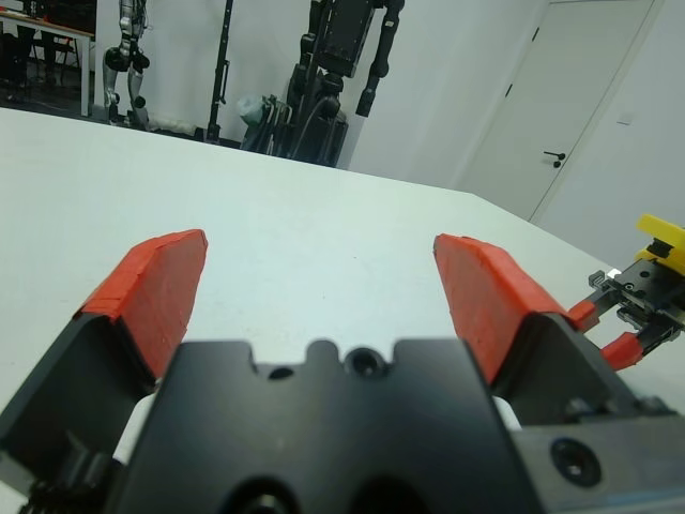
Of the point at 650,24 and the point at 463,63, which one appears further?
the point at 463,63

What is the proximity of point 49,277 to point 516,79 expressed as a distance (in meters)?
4.461

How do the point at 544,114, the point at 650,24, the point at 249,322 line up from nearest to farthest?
the point at 249,322
the point at 650,24
the point at 544,114

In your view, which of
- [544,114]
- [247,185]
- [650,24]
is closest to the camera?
[247,185]

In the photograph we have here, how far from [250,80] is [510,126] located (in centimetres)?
278.2

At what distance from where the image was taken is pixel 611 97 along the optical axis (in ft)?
8.718

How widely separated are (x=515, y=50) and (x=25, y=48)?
4.728 metres

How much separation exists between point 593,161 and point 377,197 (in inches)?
125.70

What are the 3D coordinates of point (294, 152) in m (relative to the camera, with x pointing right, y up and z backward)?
(-0.244, 1.002, -2.740)

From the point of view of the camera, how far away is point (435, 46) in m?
3.180

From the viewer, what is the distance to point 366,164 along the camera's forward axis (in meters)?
3.645

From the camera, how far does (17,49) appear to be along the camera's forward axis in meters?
2.674

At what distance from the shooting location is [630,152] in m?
2.518

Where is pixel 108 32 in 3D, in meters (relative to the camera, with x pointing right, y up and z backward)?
(-1.834, 2.027, -2.686)

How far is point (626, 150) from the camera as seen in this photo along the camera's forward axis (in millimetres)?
2542

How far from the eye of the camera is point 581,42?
2.882 meters

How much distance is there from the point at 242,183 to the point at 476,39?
3915 mm

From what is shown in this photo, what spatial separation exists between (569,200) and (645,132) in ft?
2.344

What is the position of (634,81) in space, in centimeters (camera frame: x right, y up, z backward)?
(252.4, 153.0, -250.4)

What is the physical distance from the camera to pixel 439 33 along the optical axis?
10.260ft

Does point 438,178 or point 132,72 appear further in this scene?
point 438,178

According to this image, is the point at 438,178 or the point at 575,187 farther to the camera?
the point at 438,178

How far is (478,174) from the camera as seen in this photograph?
3.818 m
